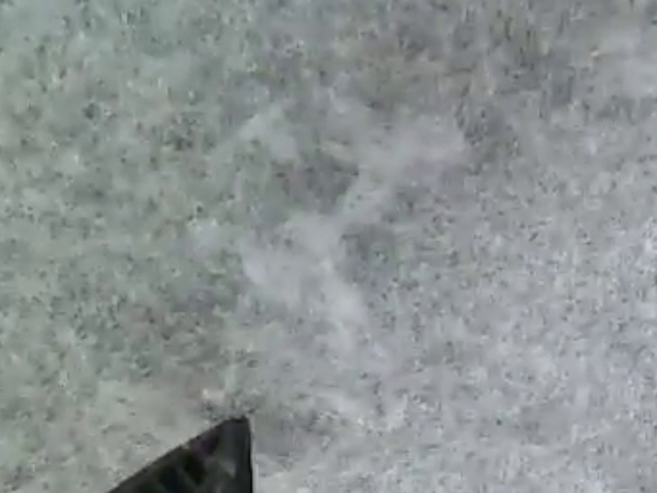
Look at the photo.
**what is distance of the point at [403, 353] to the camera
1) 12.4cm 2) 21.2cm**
2) 21.2cm

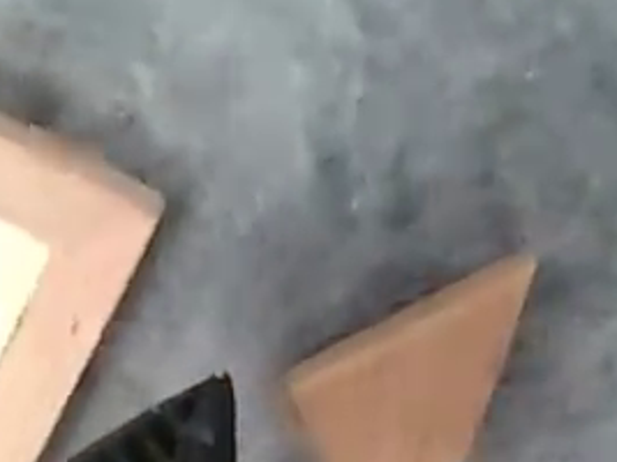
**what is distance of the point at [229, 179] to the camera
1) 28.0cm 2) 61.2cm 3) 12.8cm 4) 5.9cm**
3) 12.8cm

